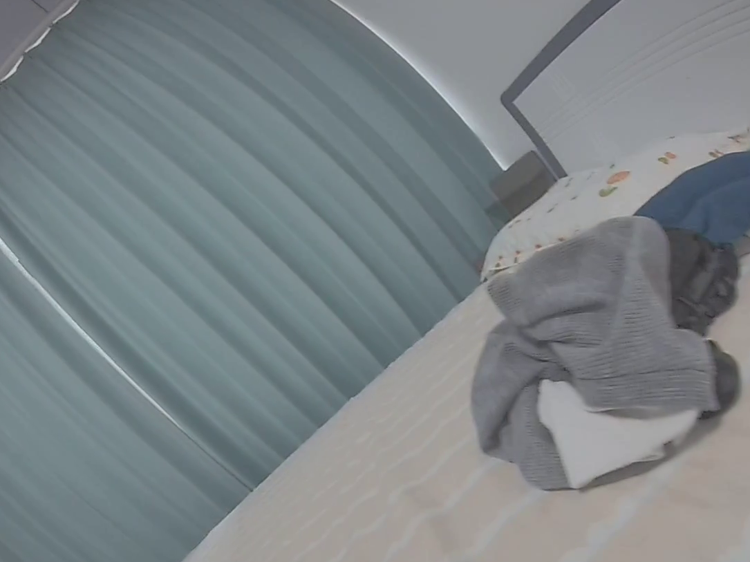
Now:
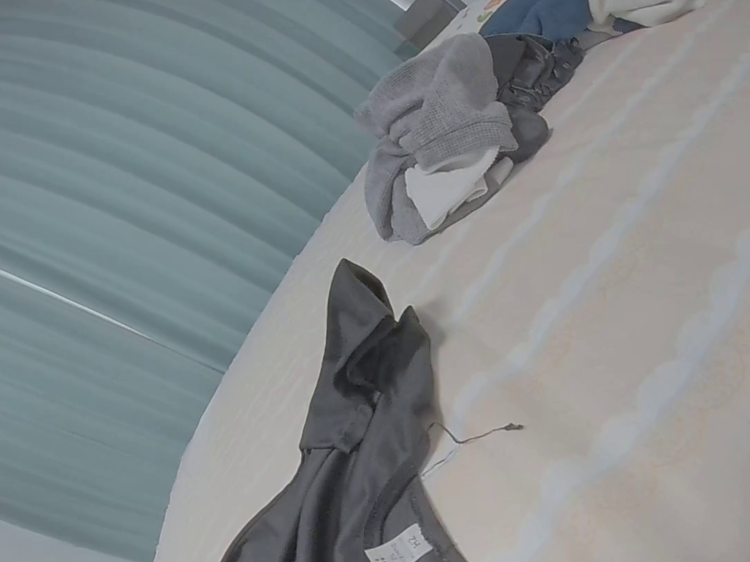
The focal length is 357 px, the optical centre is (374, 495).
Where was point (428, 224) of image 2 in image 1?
[572, 478]
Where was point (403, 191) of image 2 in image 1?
[533, 408]
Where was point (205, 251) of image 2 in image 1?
[262, 365]
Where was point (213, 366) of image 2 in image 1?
[241, 479]
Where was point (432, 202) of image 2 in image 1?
[587, 453]
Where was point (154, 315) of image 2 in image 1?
[195, 412]
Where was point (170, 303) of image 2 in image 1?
[214, 405]
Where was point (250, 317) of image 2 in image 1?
[292, 442]
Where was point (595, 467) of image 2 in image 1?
out of view
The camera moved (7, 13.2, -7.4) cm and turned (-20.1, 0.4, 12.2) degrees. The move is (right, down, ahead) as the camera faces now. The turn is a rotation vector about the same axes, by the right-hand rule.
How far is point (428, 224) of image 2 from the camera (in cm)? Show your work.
Same point in image 1: (572, 478)
Lens distortion: too large to triangulate
Estimated depth ≈ 27.4 cm
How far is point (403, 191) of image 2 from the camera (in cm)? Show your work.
Same point in image 1: (533, 408)
Lens distortion: too large to triangulate
Estimated depth ≈ 30.1 cm
